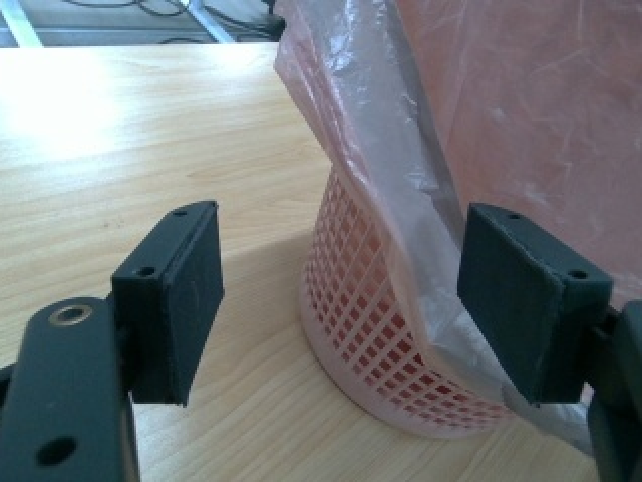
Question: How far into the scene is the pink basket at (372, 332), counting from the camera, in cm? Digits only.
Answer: 23.4

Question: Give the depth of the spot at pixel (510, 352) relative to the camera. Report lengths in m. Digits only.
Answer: 0.090

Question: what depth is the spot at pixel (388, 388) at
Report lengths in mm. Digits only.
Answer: 252

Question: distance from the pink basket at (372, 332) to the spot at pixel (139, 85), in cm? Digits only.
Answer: 35.4

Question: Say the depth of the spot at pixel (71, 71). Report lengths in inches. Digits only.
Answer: 16.2

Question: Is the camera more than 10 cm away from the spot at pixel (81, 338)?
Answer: no

